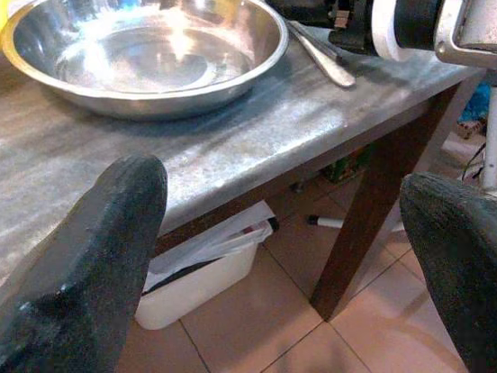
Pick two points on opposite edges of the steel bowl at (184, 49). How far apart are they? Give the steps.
Actual size ≈ 15.3 cm
Opposite edges: (3, 49), (284, 49)
Size in the image = 284 - 3 = 281 px
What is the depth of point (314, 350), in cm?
82.5
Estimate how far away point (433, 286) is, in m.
0.084
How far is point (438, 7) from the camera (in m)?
0.205
